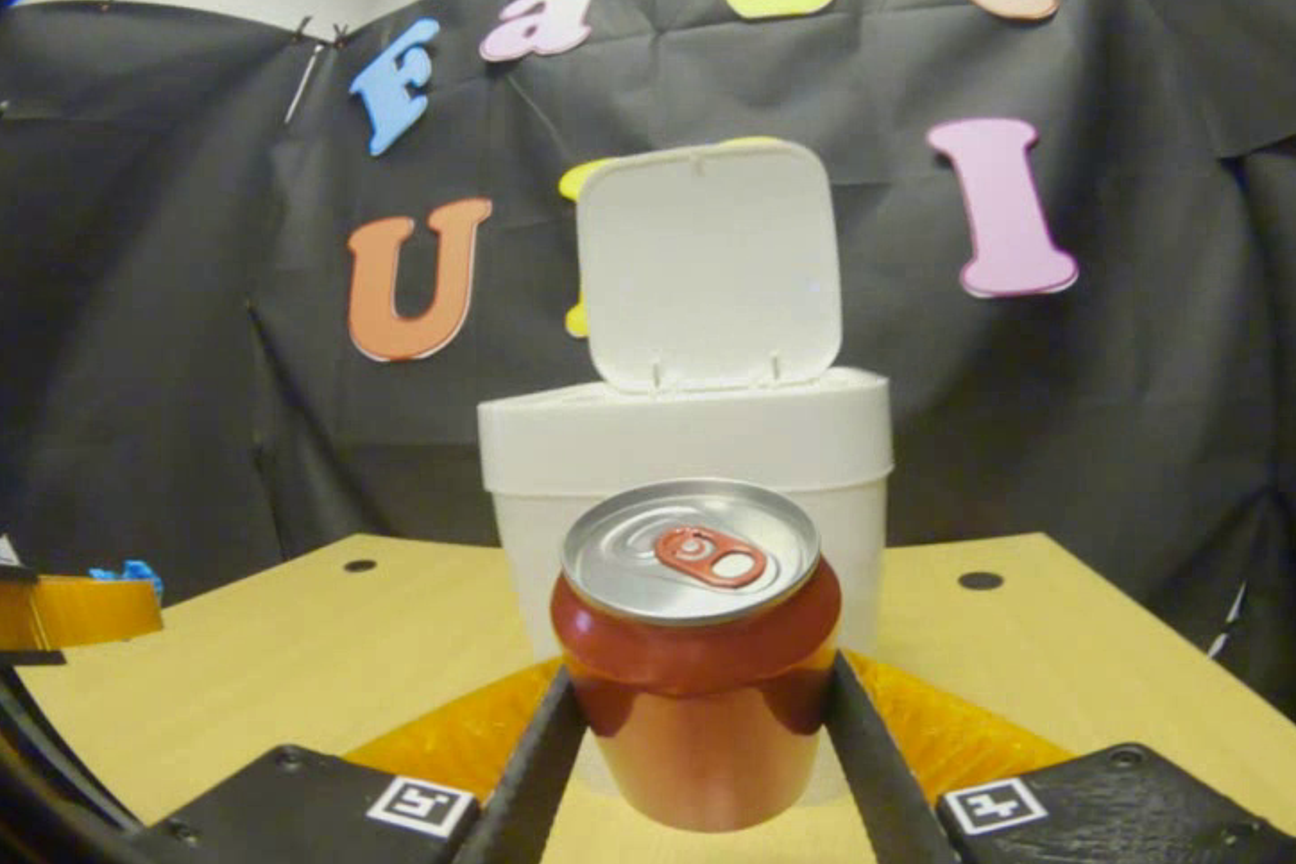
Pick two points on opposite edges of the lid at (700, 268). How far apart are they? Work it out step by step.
Actual size ~ 19.3 cm
Opposite edges: (582, 279), (837, 256)
Size in the image = sqrt((837 - 582)**2 + (279 - 256)**2) = 256 px
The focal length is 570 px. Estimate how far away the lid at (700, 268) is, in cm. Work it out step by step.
Depth = focal length * actual size / size in the image = 570 * 19.3 / 256 = 43.0 cm
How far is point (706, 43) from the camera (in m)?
0.769
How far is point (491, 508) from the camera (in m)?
0.848
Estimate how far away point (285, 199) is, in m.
0.878
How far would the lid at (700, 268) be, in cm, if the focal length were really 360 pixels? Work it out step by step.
Depth = focal length * actual size / size in the image = 360 * 19.3 / 256 = 27.1 cm
